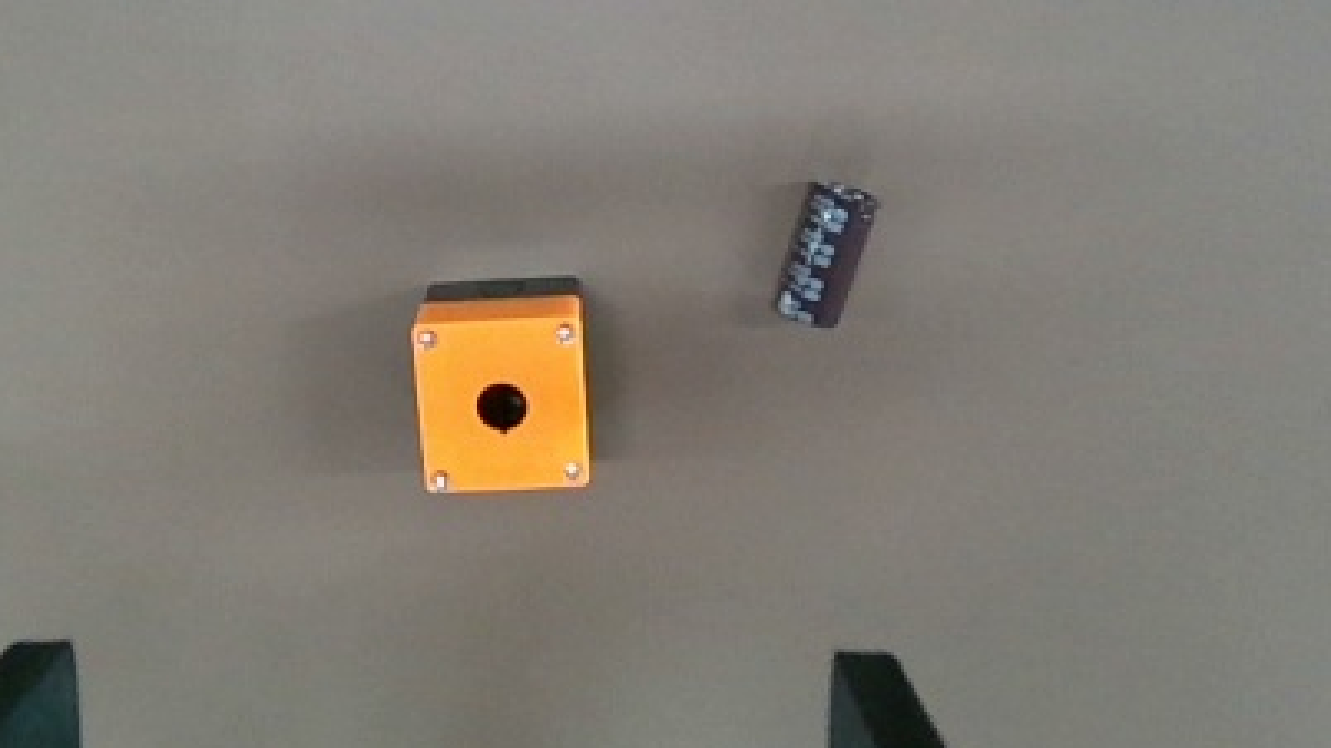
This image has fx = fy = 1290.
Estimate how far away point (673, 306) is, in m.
0.605
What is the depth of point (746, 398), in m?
0.616
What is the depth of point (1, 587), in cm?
64.4
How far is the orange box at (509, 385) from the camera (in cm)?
55.5
